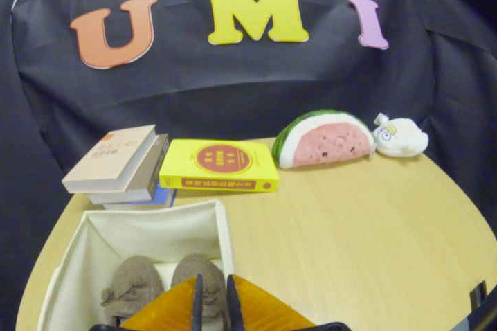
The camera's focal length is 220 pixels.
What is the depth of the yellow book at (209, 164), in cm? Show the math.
Actual size ≈ 25.9 cm
Endpoints: (162, 162), (275, 167)
Size in pixels = √((275 − 162)² + (167 − 162)²) = 113 px
Depth = focal length × actual size / size in pixels = 220 × 25.9 / 113 = 50.4 cm
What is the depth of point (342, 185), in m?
0.492
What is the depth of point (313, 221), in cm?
40.3
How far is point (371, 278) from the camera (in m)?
0.266
